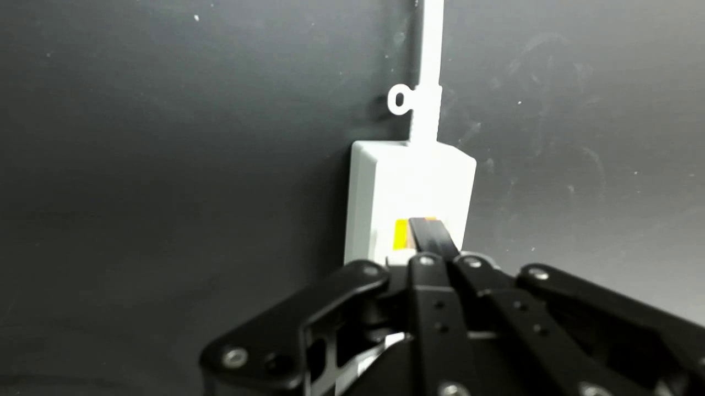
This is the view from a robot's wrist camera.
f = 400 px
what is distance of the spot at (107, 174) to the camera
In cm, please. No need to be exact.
18 centimeters
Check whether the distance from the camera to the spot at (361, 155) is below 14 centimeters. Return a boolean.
False
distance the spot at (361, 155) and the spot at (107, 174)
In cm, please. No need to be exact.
11 centimeters
